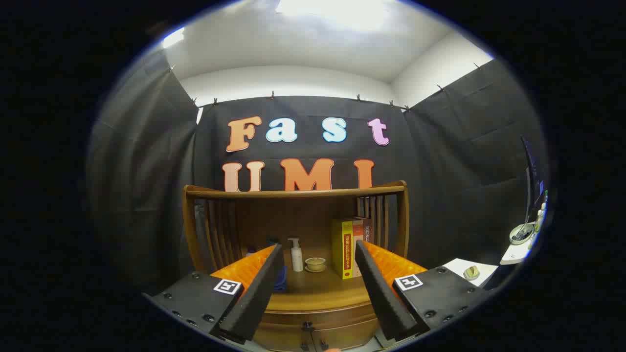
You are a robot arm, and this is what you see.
closer one (the point at (286, 264), the point at (360, 140)): point at (286, 264)
depth of the white pump bottle at (297, 255) (centimetres): 60
nearer item, the saucer at (311, 271) vs the point at (234, 196): point at (234, 196)
z offset the point at (266, 132) from the point at (352, 292) (centimetres): 67
the point at (217, 78) observed depth (centimetres): 140
the point at (388, 94) z distance from camera (centimetres): 190
